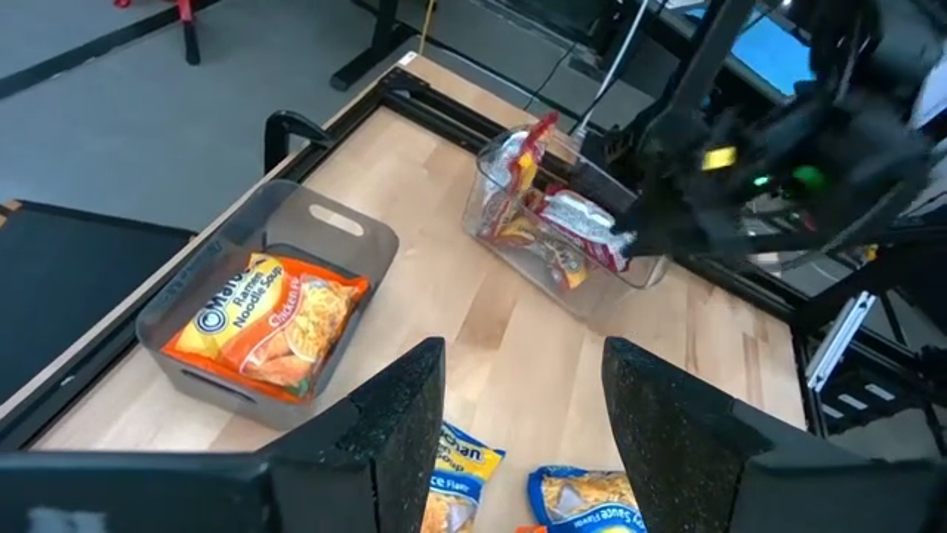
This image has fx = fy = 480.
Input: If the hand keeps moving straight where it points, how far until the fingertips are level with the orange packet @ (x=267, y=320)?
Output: ~26.5 cm
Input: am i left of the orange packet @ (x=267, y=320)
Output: No
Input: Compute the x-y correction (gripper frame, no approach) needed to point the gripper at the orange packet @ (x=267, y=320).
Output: Left by 18.8 cm / down by 12.0 cm
